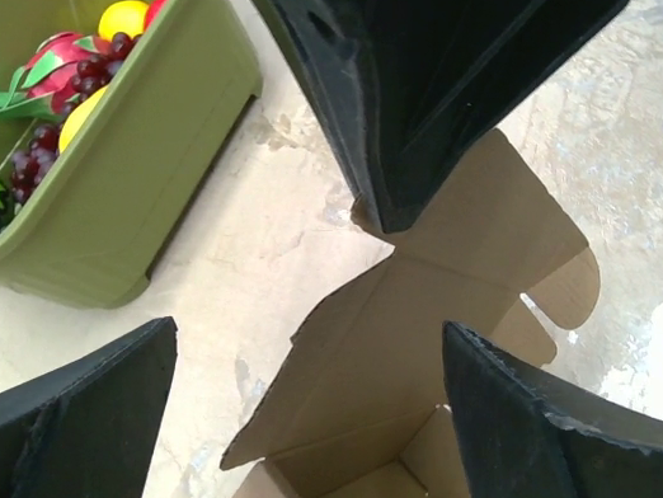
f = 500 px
closer one? the spot at pixel column 473, row 155 / the spot at pixel column 15, row 184
=> The spot at pixel column 473, row 155
how far away is the spot at pixel column 250, row 67 from the camera in this shot
=> Approximately 52.9 centimetres
What's the distance from my viewpoint to the spot at pixel column 525, row 123?
=> Approximately 44.0 centimetres
Looking at this photo, would you say the spot at pixel column 182, row 427 is nearer to the camera than the spot at pixel column 150, row 421? Reply YES or NO.
=> NO
How far into the scene is the spot at pixel column 215, row 432, counting from the camera?
=> Approximately 41.9 centimetres
